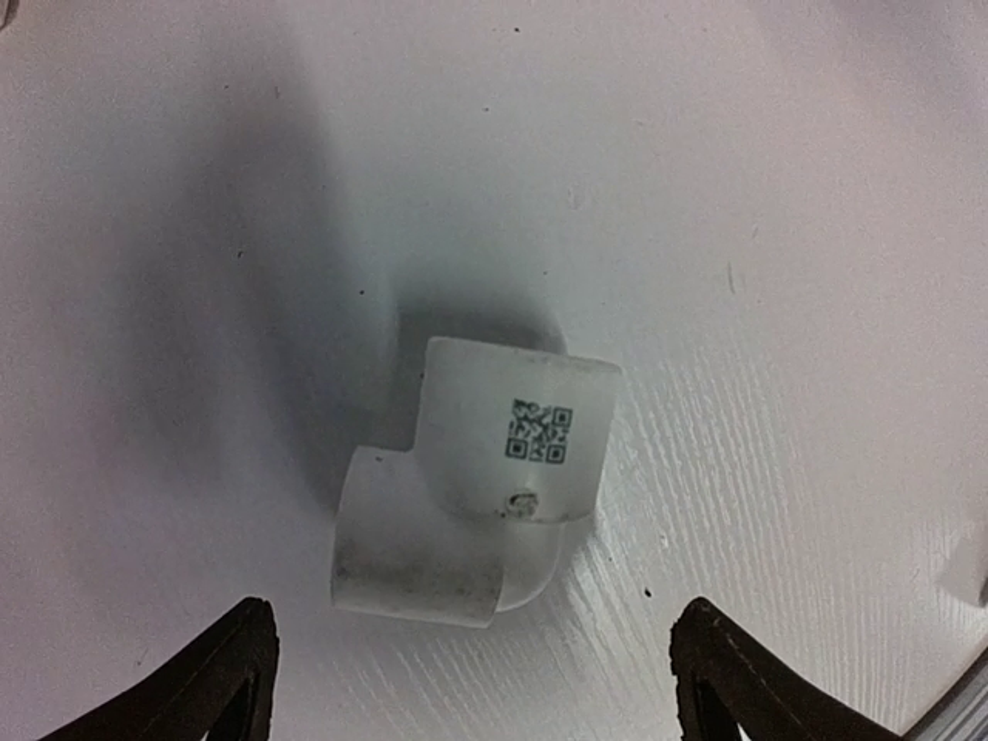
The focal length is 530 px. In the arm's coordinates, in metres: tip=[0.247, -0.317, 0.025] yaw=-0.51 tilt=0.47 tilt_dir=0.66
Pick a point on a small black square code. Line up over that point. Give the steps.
Small black square code: pixel (539, 431)
Spot straight below the gripper: (482, 627)
Offset right in the picture ≈ 0.008 m
Offset up in the picture ≈ 0.040 m
Picture right, in the arm's axes = (cos(yaw), sin(yaw)) = (cos(-0.51), sin(-0.51)) = (0.873, -0.488)
Picture up, in the arm's axes = (-sin(yaw), cos(yaw)) = (0.488, 0.873)
Move = offset right * picture right + offset up * picture up = 0.008 * (0.873, -0.488) + 0.040 * (0.488, 0.873) = (0.027, 0.031) m
Goal = tip + move = (0.247, -0.317) + (0.027, 0.031) = (0.274, -0.286) m
Distance to move = sqrt(0.027^2 + 0.031^2) = 0.041 m
Lined up to begin with (within 0.02 m)? 0.041 >= 0.02, so no
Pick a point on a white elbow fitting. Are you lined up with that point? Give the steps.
White elbow fitting: pixel (479, 479)
Spot straight below the gripper: (482, 627)
Offset right in the picture ≈ -0.001 m
Offset up in the picture ≈ 0.033 m
Picture right, in the arm's axes = (cos(yaw), sin(yaw)) = (cos(-0.51), sin(-0.51)) = (0.873, -0.488)
Picture up, in the arm's axes = (-sin(yaw), cos(yaw)) = (0.488, 0.873)
Move = offset right * picture right + offset up * picture up = -0.001 * (0.873, -0.488) + 0.033 * (0.488, 0.873) = (0.015, 0.029) m
Goal = tip + move = (0.247, -0.317) + (0.015, 0.029) = (0.262, -0.288) m
Distance to move = sqrt(0.015^2 + 0.029^2) = 0.033 m
Lined up (within 0.02 m)? 0.033 >= 0.02, so no
